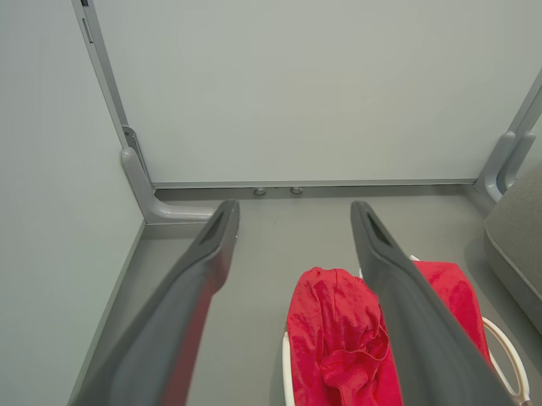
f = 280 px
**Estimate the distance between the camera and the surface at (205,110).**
about 24.2 inches

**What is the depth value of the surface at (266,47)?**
about 21.0 inches

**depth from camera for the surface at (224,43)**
about 20.7 inches

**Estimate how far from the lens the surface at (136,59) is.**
about 21.1 inches

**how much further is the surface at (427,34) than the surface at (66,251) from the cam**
about 5.9 inches

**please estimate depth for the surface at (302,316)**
about 14.8 inches

